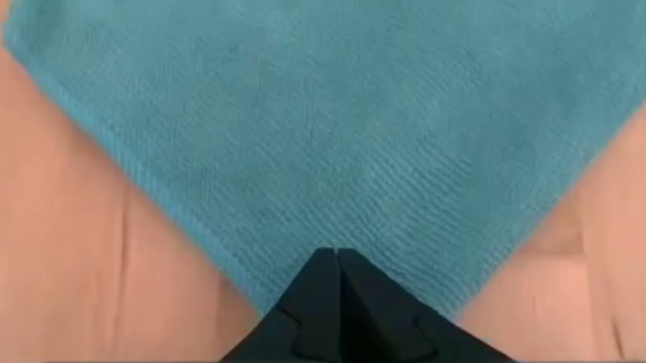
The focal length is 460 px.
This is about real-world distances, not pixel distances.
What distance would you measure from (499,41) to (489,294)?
0.071m

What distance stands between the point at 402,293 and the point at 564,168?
70 mm

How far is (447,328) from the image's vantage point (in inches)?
2.71

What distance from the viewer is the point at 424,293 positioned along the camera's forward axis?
113 millimetres

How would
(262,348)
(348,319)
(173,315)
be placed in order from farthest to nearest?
(173,315), (348,319), (262,348)

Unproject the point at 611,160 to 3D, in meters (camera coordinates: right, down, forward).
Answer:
(0.079, -0.006, 0.129)

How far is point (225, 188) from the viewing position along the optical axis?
4.73 inches

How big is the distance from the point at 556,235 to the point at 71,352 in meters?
0.127

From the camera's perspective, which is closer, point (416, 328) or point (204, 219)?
point (416, 328)

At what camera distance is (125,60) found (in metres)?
0.130

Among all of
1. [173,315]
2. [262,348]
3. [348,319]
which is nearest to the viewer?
[262,348]

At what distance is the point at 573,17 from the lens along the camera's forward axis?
5.37 inches

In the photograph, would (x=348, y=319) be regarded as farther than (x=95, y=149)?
No

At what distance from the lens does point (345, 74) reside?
0.428 feet

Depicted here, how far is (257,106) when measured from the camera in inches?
5.00

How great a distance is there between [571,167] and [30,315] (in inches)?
5.73

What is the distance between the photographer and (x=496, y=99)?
0.422ft

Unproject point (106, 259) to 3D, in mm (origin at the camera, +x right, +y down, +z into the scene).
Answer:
(-56, 20, 116)

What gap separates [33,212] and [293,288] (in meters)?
0.081

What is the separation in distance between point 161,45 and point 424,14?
0.077 metres

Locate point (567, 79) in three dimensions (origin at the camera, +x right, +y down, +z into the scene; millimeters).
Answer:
(68, -28, 131)

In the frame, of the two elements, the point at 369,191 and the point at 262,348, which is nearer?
the point at 262,348

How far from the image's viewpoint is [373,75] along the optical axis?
13.0 centimetres
